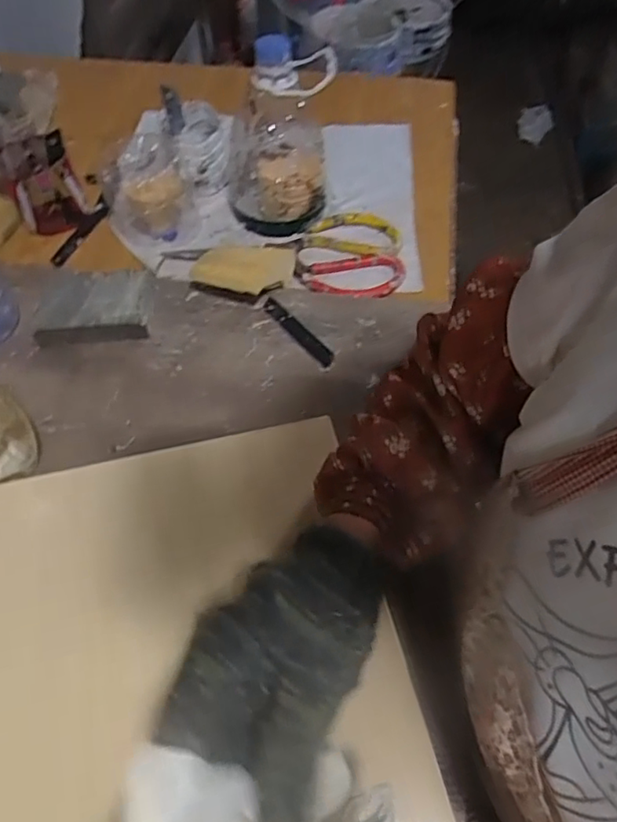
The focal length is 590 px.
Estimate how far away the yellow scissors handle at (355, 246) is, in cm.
60.8
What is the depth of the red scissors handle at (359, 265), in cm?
57.6
